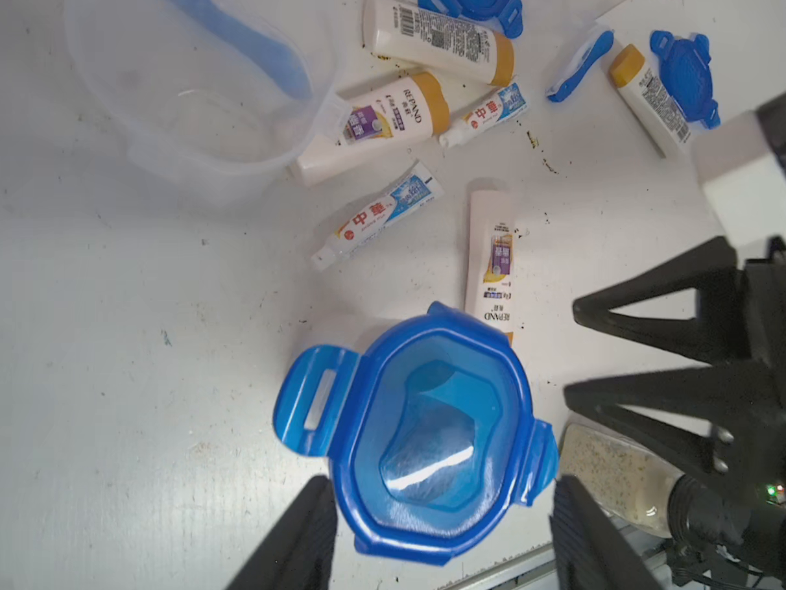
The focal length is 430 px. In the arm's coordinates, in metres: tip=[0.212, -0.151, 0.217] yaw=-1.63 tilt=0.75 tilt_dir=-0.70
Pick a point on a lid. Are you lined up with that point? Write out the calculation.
Lid: pixel (422, 425)
Where the gripper would land if lowered vertically: (328, 410)
Gap right in the image: about 0.035 m
Gap up in the image: about -0.008 m
Image right, in the arm's axes = (cos(yaw), sin(yaw)) = (cos(-1.63), sin(-1.63)) = (-0.059, -0.998)
Image up, in the arm's axes = (-sin(yaw), cos(yaw)) = (0.998, -0.059)
Move = gap right * image right + gap up * image up = 0.035 * (-0.059, -0.998) + (-0.008) * (0.998, -0.059) = (-0.010, -0.034) m
Goal = tip + move = (0.212, -0.151) + (-0.010, -0.034) = (0.202, -0.185) m
Length of the move = sqrt((-0.010)^2 + (-0.034)^2) = 0.035 m
Lined up (within 0.02 m)? 0.035 >= 0.02, so no
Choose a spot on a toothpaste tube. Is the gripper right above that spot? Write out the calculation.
Toothpaste tube: pixel (417, 189)
Where the gripper would land if lowered vertically: (328, 410)
Gap right in the image: about 0.101 m
Gap up in the image: about 0.108 m
Image right, in the arm's axes = (cos(yaw), sin(yaw)) = (cos(-1.63), sin(-1.63)) = (-0.059, -0.998)
Image up, in the arm's axes = (-sin(yaw), cos(yaw)) = (0.998, -0.059)
Move = gap right * image right + gap up * image up = 0.101 * (-0.059, -0.998) + 0.108 * (0.998, -0.059) = (0.102, -0.107) m
Goal = tip + move = (0.212, -0.151) + (0.102, -0.107) = (0.314, -0.258) m
Length of the move = sqrt(0.102^2 + (-0.107)^2) = 0.148 m
Lined up (within 0.02 m)? 0.148 >= 0.02, so no
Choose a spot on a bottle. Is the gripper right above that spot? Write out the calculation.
Bottle: pixel (417, 36)
Where the gripper would land if lowered vertically: (328, 410)
Gap right in the image: about 0.093 m
Gap up in the image: about 0.210 m
Image right, in the arm's axes = (cos(yaw), sin(yaw)) = (cos(-1.63), sin(-1.63)) = (-0.059, -0.998)
Image up, in the arm's axes = (-sin(yaw), cos(yaw)) = (0.998, -0.059)
Move = gap right * image right + gap up * image up = 0.093 * (-0.059, -0.998) + 0.210 * (0.998, -0.059) = (0.204, -0.105) m
Goal = tip + move = (0.212, -0.151) + (0.204, -0.105) = (0.416, -0.256) m
Length of the move = sqrt(0.204^2 + (-0.105)^2) = 0.229 m
Lined up (within 0.02 m)? 0.229 >= 0.02, so no
